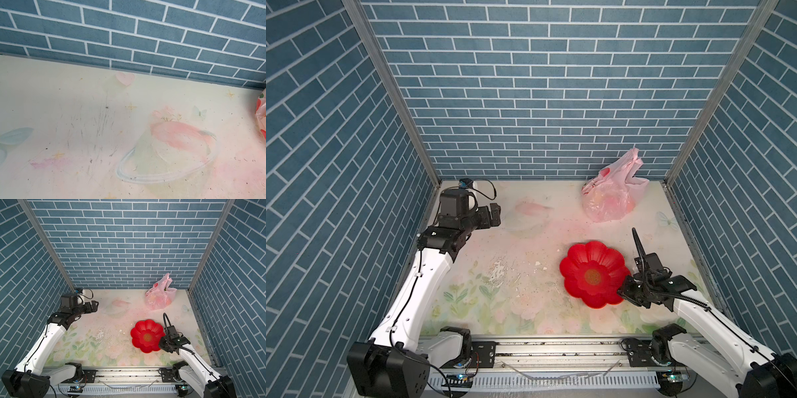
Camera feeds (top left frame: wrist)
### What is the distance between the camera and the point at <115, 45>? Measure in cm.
50.2 centimetres

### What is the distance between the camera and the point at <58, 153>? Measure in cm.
37.4 centimetres

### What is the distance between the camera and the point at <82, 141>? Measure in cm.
39.7 centimetres

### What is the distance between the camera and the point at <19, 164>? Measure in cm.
35.5 centimetres

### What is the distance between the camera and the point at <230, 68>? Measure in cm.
55.5 centimetres

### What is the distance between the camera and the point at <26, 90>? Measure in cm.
46.2 centimetres

